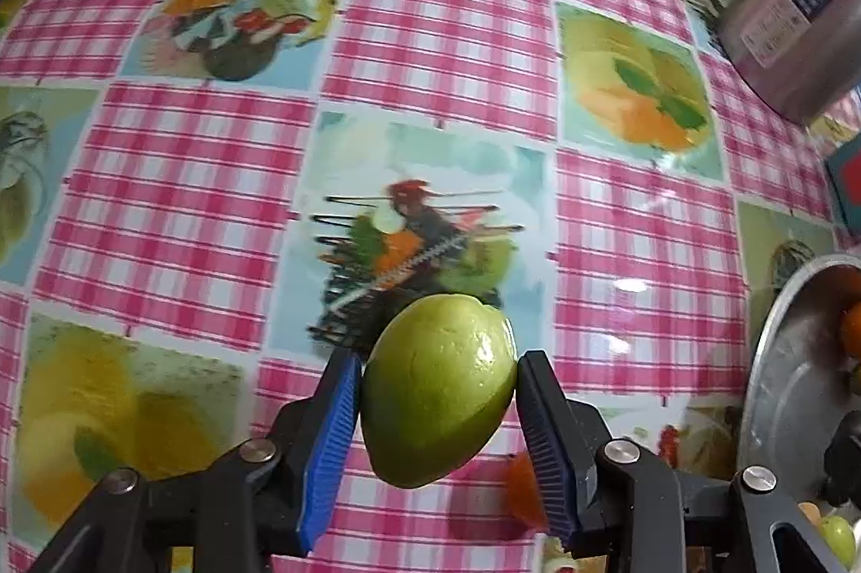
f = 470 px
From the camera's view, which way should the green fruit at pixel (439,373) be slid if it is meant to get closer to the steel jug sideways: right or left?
right
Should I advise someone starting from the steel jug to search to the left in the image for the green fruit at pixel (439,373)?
yes
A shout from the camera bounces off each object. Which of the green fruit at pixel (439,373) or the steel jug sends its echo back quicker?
the green fruit
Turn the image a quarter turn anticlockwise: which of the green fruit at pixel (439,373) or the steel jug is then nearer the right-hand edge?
the green fruit
